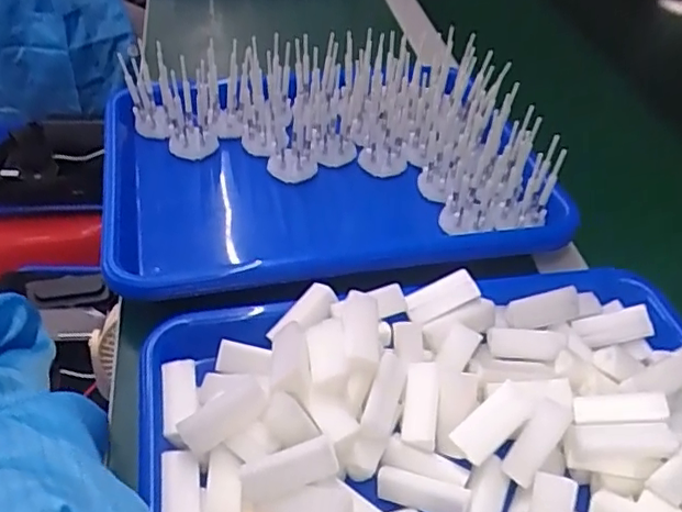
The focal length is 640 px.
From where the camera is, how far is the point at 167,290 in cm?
38.7

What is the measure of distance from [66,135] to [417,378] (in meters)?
0.837

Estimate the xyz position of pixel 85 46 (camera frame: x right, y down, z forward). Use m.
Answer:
(-0.430, -0.352, 1.070)

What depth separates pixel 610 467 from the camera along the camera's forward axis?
1.058ft

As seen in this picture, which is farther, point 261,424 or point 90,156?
point 90,156

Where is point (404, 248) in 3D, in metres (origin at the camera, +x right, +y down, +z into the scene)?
(0.042, -0.005, 0.427)

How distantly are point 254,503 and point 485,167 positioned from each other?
11.66 inches

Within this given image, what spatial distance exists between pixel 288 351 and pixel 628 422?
178mm

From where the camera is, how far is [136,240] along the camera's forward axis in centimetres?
43.1

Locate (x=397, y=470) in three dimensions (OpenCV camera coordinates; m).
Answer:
(0.029, 0.110, 0.329)

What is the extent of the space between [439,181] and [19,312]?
0.965 feet

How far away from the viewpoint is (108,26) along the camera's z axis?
1064 millimetres

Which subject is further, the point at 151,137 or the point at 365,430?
the point at 151,137

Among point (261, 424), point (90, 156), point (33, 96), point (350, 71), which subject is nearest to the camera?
point (261, 424)

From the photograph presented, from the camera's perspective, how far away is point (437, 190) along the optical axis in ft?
1.581

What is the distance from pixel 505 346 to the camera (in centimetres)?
38.2

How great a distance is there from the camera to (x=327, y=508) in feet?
0.957

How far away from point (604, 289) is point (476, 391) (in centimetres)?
13.1

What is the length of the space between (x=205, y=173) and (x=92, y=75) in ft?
2.391

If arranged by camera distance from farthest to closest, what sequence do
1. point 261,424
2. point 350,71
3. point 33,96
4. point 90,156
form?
point 33,96 → point 90,156 → point 350,71 → point 261,424

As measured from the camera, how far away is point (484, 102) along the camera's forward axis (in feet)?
1.722

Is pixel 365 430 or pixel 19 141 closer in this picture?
pixel 365 430

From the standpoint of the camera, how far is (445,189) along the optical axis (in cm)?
47.8
